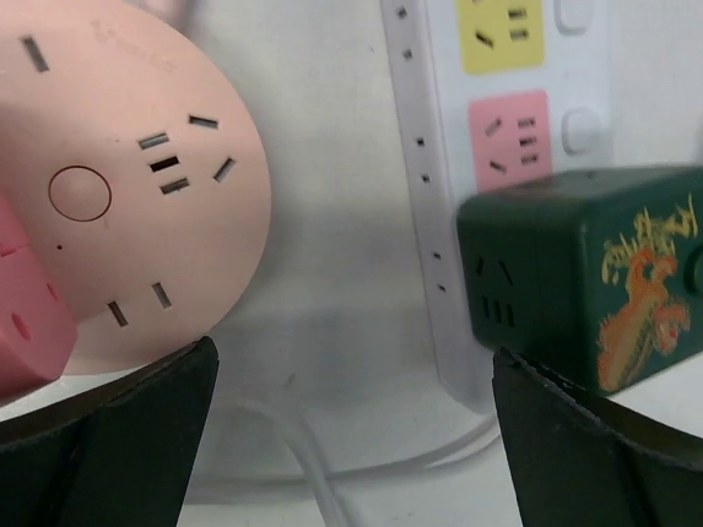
Q1. From the camera's own point of view, is the round pink socket hub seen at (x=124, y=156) toward its right or left?
A1. left

Q2. In a selfie-style mirrored version of this photo, is the round pink socket hub on the left side?
A2. no

Q3. If an object at the centre and the power strip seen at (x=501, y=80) were listed from right to left, would the power strip be listed after or before the centre object?
A3. before

